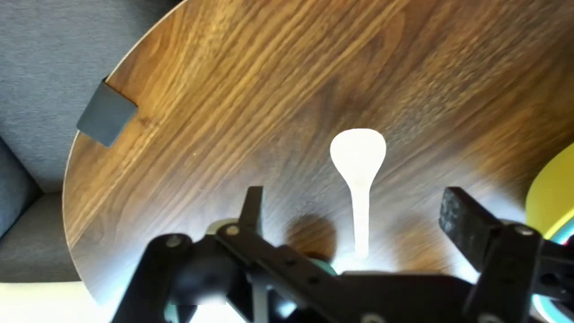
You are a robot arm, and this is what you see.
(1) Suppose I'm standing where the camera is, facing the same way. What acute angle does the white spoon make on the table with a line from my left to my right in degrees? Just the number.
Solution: 86
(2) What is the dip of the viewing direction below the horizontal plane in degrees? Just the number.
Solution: 53
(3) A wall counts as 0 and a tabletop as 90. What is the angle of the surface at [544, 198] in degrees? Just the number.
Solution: 18
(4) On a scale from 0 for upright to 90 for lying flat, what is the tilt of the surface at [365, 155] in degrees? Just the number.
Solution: 86
